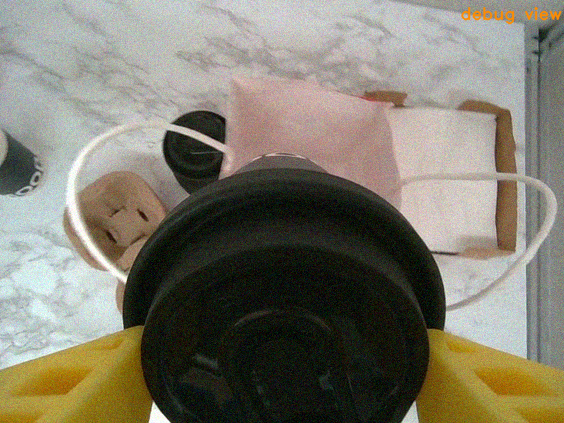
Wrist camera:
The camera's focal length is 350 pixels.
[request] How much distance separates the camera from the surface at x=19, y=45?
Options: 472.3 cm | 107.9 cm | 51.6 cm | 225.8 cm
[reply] 51.6 cm
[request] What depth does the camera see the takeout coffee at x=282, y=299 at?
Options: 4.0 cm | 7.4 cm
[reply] 7.4 cm
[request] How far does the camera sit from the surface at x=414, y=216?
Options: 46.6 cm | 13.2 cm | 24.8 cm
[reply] 46.6 cm
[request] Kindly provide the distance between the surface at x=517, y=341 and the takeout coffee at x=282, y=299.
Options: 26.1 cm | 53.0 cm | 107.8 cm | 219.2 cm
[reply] 53.0 cm
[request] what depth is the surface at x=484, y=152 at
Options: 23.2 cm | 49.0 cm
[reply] 49.0 cm
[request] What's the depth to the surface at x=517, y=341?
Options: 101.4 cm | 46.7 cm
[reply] 46.7 cm
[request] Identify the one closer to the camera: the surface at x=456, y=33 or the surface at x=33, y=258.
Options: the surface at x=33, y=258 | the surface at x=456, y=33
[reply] the surface at x=33, y=258
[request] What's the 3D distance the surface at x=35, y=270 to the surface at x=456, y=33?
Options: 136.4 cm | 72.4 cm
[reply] 72.4 cm
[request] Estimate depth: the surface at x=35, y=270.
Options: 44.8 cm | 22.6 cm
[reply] 44.8 cm
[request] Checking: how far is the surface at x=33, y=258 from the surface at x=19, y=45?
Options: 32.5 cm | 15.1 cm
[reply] 32.5 cm
